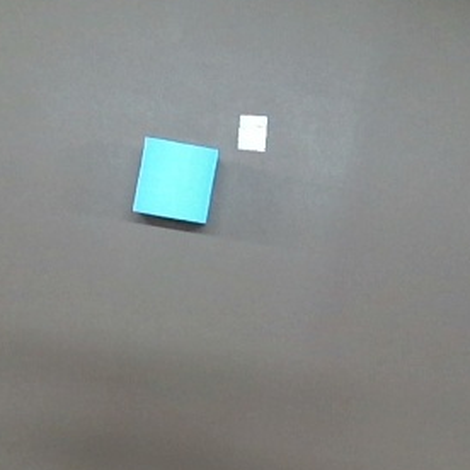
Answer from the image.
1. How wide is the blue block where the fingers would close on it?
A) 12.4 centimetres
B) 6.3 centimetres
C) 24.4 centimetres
B
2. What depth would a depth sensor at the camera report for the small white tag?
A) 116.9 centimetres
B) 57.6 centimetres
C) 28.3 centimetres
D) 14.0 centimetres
B
